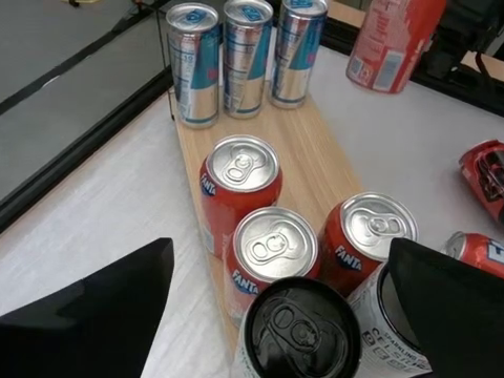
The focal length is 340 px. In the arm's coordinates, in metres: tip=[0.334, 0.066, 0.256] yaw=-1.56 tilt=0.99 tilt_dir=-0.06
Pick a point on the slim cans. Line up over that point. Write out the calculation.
Slim cans: pixel (247, 55)
Where the gripper would land: (256, 312)
Gap right in the picture ≈ 0.000 m
Gap up in the picture ≈ 0.290 m
Picture right, in the arm's axes = (cos(yaw), sin(yaw)) = (cos(-1.56), sin(-1.56)) = (0.011, -1.000)
Picture up, in the arm's axes = (-sin(yaw), cos(yaw)) = (1.000, 0.011)
Move = gap right × picture right + gap up × picture up = 0.000 × (0.011, -1.000) + 0.290 × (1.000, 0.011) = (0.290, 0.003) m
Goal = tip + move = (0.334, 0.066) + (0.290, 0.003) = (0.624, 0.069) m
Length of the move = √(0.290² + 0.003²) = 0.290 m
Lined up already (within 0.02 m)? 0.290 ≥ 0.02, so no
